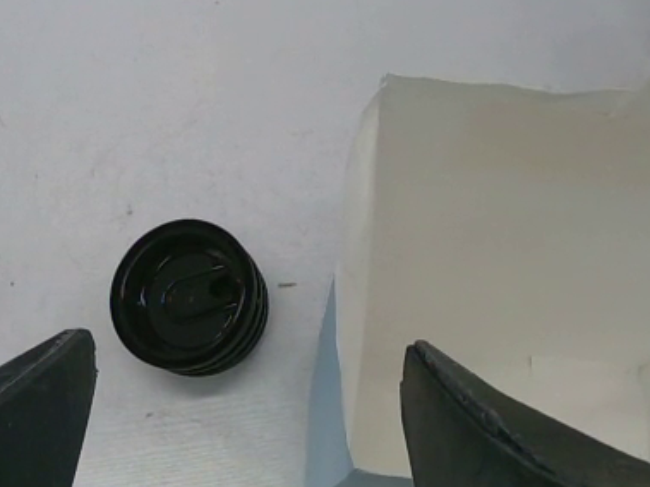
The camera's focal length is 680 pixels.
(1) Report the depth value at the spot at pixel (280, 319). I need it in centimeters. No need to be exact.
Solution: 45 centimeters
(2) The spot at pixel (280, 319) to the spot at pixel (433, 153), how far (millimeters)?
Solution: 237 millimeters
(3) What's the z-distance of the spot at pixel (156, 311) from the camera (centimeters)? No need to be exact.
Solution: 40 centimeters
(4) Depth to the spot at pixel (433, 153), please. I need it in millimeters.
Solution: 232 millimeters
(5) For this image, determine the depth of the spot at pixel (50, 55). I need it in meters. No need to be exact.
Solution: 0.53 meters
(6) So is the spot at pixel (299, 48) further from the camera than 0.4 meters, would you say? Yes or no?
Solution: yes
